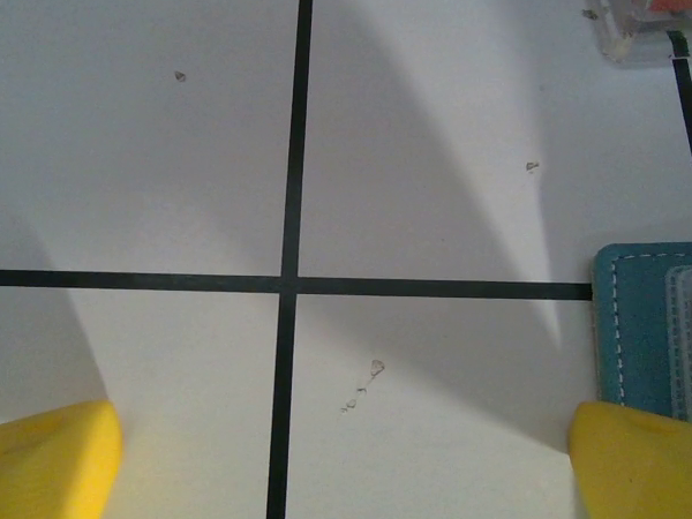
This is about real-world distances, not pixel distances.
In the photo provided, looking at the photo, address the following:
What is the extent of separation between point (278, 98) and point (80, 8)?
2.57 inches

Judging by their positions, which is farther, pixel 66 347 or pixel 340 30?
pixel 340 30

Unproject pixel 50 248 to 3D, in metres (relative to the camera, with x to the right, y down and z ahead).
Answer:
(-0.071, -0.003, 0.107)

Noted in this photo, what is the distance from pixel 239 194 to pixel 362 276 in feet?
0.119

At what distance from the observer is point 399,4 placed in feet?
0.414

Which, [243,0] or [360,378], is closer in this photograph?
[360,378]

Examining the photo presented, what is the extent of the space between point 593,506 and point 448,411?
0.032 meters

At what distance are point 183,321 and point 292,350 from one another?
1.01 inches

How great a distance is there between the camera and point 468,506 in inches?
3.63

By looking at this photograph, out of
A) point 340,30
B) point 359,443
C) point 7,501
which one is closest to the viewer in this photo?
point 7,501

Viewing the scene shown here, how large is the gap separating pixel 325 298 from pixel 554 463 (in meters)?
0.059

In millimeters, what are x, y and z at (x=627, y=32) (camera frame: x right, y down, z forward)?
(72, -58, 117)

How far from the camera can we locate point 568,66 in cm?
12.0

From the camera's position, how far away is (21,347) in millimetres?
101

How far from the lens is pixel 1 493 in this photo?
6.3cm

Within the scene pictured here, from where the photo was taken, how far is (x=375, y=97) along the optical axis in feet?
0.387

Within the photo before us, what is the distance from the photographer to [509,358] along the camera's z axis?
0.100 meters

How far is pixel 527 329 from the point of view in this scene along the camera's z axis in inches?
4.01

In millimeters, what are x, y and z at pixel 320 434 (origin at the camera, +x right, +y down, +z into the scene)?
(-5, 37, 96)

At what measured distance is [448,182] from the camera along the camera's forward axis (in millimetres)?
111

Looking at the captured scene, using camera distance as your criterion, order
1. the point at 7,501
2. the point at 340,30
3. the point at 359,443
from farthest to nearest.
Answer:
1. the point at 340,30
2. the point at 359,443
3. the point at 7,501
